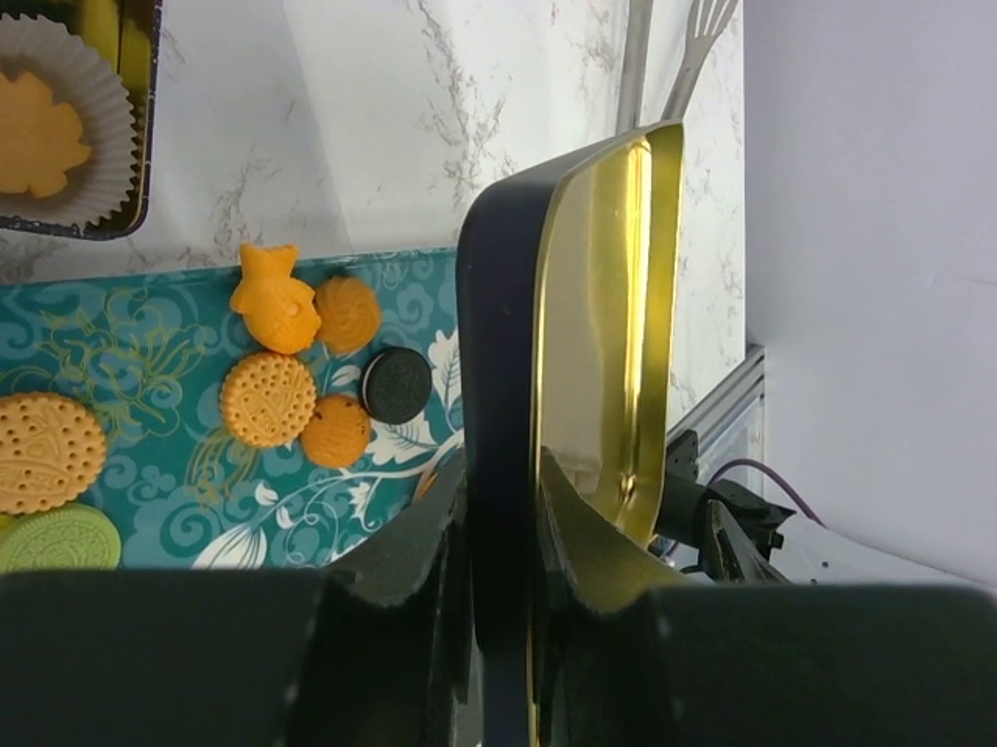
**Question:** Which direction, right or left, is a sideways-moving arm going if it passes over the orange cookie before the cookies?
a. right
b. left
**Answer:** a

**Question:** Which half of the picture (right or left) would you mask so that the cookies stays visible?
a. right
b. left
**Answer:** a

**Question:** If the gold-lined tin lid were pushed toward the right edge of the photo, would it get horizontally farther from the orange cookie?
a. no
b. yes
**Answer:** b

